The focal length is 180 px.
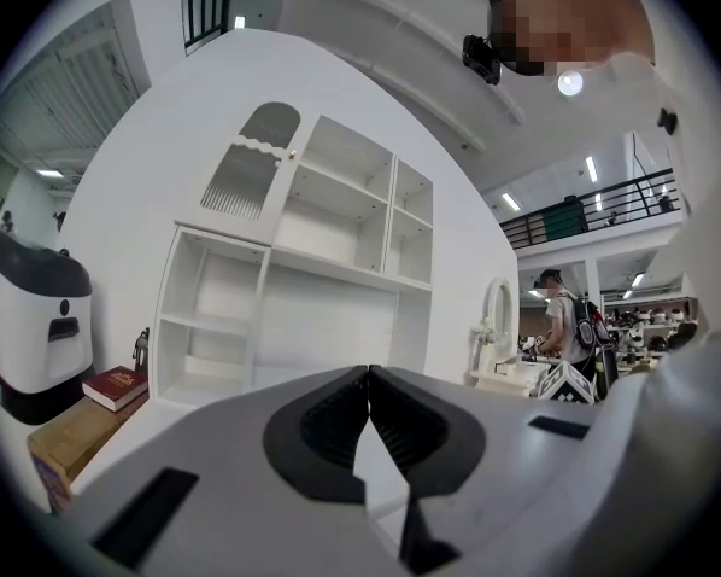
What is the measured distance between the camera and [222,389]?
506 mm

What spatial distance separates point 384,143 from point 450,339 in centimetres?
145.3

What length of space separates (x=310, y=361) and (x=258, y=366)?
0.229 m

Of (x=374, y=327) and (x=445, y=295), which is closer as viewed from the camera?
(x=374, y=327)

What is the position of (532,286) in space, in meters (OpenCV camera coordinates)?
(4.825, 0.019, 3.961)

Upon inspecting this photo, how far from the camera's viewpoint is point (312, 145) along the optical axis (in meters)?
0.752

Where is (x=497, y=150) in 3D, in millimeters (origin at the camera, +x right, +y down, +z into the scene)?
(3716, -3706, 3410)

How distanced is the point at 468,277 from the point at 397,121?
55.97 inches

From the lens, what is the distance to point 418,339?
0.832m

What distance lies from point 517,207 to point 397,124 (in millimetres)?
5211

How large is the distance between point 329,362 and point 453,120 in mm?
5874

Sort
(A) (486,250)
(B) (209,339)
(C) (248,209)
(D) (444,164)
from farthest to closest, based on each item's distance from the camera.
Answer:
1. (A) (486,250)
2. (D) (444,164)
3. (B) (209,339)
4. (C) (248,209)

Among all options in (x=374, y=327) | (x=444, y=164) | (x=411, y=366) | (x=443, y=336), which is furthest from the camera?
(x=444, y=164)

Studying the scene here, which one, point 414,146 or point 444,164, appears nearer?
point 414,146

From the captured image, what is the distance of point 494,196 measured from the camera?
406.3cm

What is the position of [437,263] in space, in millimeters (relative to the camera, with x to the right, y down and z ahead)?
(511, -162, 1149)

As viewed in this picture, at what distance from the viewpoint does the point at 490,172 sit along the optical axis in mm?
3725

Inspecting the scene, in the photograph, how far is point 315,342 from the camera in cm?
81.5

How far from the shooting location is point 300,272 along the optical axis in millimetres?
805

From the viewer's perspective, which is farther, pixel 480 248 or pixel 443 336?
pixel 480 248

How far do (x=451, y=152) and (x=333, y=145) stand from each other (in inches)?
183.96

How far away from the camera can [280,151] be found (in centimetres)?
49.4

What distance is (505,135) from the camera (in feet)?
9.963
